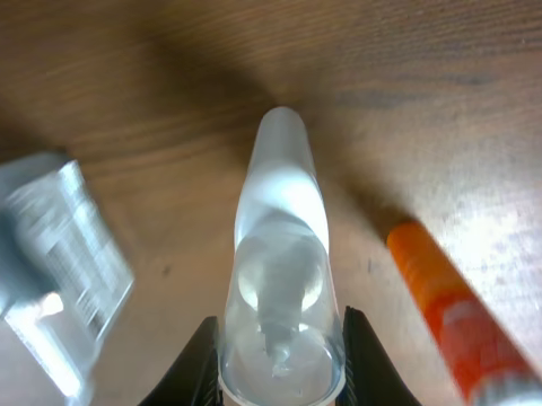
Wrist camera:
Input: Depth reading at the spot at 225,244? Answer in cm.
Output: 25.0
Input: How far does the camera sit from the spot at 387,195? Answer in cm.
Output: 23.2
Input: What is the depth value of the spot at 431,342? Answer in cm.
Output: 27.5
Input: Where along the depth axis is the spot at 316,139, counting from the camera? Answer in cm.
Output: 22.0
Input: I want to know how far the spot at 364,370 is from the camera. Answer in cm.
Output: 7.1
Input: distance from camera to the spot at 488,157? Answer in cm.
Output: 22.0
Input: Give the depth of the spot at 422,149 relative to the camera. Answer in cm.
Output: 21.9
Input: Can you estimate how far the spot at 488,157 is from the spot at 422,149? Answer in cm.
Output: 3.9
